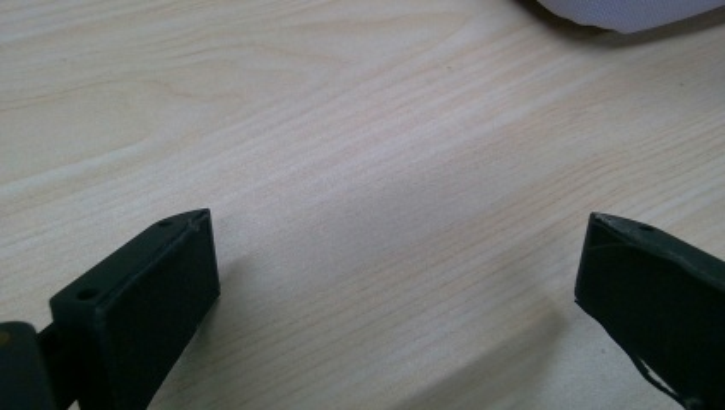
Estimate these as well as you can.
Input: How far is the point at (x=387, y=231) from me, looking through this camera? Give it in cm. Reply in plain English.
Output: The point at (x=387, y=231) is at a depth of 11.3 centimeters.
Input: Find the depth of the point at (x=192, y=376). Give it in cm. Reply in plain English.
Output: The depth of the point at (x=192, y=376) is 9.4 centimeters.
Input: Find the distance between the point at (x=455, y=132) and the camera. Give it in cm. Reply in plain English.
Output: The point at (x=455, y=132) is at a depth of 13.1 centimeters.
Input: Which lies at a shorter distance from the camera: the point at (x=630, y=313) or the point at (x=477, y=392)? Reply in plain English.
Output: Measured from the camera, the closer of the point at (x=630, y=313) and the point at (x=477, y=392) is the point at (x=630, y=313).
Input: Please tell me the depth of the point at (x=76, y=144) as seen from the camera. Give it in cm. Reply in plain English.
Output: The distance between the lens and the point at (x=76, y=144) is 12.0 centimeters.
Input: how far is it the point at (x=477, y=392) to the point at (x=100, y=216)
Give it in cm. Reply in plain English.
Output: The distance from the point at (x=477, y=392) to the point at (x=100, y=216) is 11.9 centimeters.
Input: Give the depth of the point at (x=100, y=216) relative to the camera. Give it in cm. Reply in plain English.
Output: The z-distance from the camera to the point at (x=100, y=216) is 11.1 centimeters.
